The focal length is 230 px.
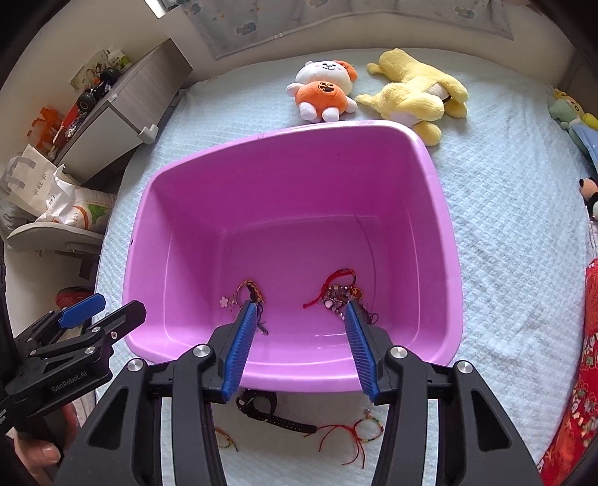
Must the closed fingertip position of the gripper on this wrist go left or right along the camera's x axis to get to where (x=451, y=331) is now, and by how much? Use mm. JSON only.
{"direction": "right", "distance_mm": 115}

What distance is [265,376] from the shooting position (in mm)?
165

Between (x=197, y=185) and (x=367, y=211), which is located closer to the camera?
(x=197, y=185)

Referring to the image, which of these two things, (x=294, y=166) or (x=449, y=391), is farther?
(x=294, y=166)

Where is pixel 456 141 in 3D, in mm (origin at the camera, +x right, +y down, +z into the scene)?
(335, -243, 365)

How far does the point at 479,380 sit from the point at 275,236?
37.1cm

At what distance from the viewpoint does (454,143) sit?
1.199 ft

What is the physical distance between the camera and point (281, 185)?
31.2cm

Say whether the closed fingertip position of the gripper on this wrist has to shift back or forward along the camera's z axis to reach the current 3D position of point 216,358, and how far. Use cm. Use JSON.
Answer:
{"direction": "back", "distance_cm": 4.8}

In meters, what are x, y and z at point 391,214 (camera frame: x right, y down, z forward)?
(0.128, -0.058, 0.302)

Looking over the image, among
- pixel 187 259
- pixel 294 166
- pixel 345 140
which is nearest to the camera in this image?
pixel 345 140

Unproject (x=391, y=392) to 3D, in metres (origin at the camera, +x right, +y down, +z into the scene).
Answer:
(0.032, 0.048, 0.066)

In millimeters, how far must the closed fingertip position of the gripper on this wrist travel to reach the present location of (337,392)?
75

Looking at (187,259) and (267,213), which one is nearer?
(187,259)

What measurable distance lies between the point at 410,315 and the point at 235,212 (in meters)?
0.31

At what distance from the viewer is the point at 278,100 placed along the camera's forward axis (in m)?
0.52

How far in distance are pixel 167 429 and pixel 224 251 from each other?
436 mm

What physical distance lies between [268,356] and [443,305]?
0.923 ft

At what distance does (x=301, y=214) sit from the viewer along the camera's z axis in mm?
389

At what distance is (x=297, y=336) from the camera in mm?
348

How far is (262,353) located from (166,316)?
165mm

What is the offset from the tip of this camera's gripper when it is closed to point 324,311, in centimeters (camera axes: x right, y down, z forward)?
(3.7, 5.1, 22.0)

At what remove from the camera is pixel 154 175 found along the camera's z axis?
0.882 ft

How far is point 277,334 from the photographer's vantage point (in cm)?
35.6

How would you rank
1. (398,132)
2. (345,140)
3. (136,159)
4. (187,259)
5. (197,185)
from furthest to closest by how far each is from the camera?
(136,159) → (187,259) → (197,185) → (345,140) → (398,132)

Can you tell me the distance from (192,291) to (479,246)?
0.49m

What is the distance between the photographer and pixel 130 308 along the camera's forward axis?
0.420ft
